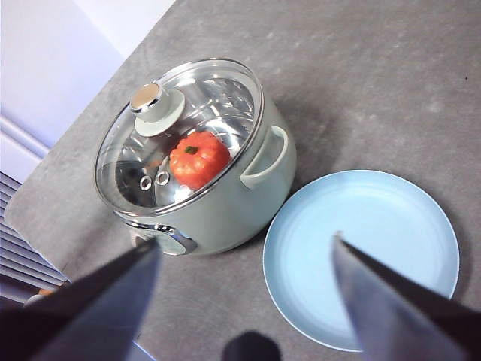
If the wrist camera were remounted upside down, on which side of the lid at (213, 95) would the gripper show up in its photos, left or right?
Answer: left
Which side should I shove the blue plate at (385, 214) from, left or right, so it slides out of the frame across the closer side edge?
Answer: left
From which side should air be blown at the blue plate at (385, 214) to move it away from the photo's middle, left or right?
Answer: left
To extend this photo's scene beyond the lid, continuing away from the gripper, should I add canvas on the right or left edge?
Answer: left
If this photo were flipped upside down, would the orange pumpkin appear below the lid?
Answer: no
